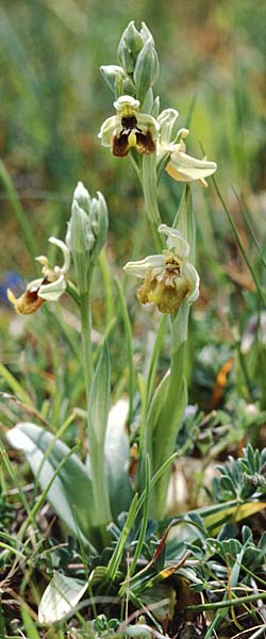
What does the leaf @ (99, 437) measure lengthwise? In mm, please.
I'd guess 52mm.
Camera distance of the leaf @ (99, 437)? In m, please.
It's about 0.351m away.
